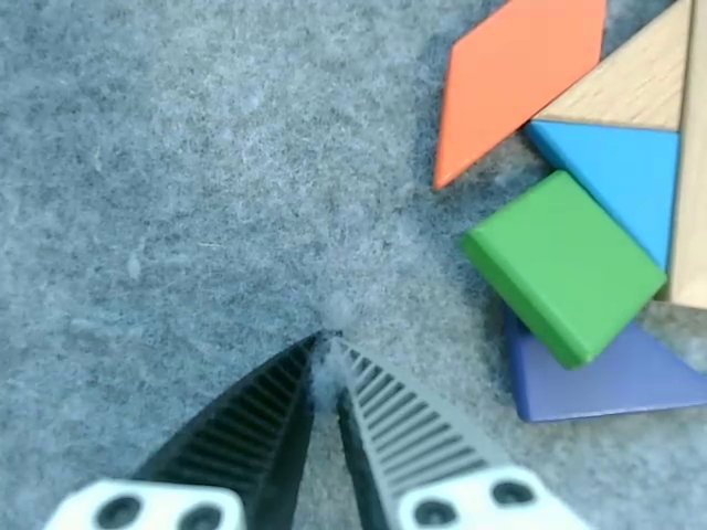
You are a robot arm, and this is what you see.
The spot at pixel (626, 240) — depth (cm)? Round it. 12 centimeters
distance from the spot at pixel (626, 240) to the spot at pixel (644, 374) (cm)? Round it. 3 centimeters
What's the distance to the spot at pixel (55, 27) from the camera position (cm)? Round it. 14 centimeters
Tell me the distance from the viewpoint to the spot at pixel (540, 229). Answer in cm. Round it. 11 centimeters
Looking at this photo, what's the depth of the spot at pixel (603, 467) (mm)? 124 millimeters
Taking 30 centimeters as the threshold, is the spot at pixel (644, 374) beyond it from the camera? No
